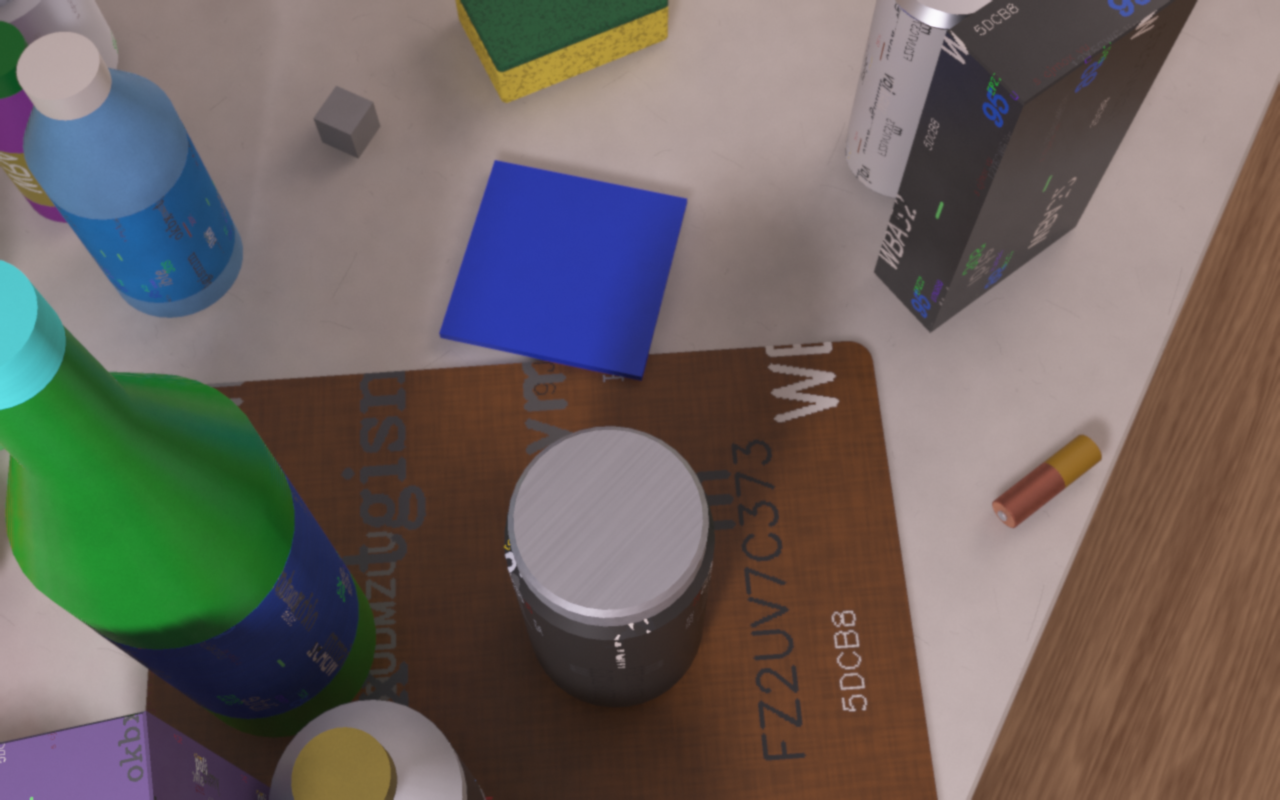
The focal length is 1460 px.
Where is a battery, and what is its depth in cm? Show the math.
Position in the image: (1047, 481)
Edges: (999, 518), (1095, 443)
Size in the image = sqrt((1095 - 999)**2 + (518 - 443)**2) = 122 px
Real size ~ 5.3 cm
Depth = focal length * real size / size in the image = 1460 * 5.3 / 122 = 63.4 cm
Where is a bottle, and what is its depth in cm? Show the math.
Position in the image: (172, 530)
Edges: (78, 619), (232, 401)
Size in the image = sqrt((232 - 78)**2 + (619 - 401)**2) = 267 px
Real size ~ 7.5 cm
Depth = focal length * real size / size in the image = 1460 * 7.5 / 267 = 41.0 cm
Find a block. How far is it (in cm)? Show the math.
Position in the image: (347, 122)
Edges: (323, 105), (371, 137)
Size in the image = sqrt((371 - 323)**2 + (137 - 105)**2) = 58 px
Real size ~ 2.6 cm
Depth = focal length * real size / size in the image = 1460 * 2.6 / 58 = 65.4 cm
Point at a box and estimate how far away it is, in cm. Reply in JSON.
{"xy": [1016, 140], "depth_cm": 51.6}
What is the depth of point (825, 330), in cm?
65.5
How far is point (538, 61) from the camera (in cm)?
68.4
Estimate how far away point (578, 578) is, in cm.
46.6
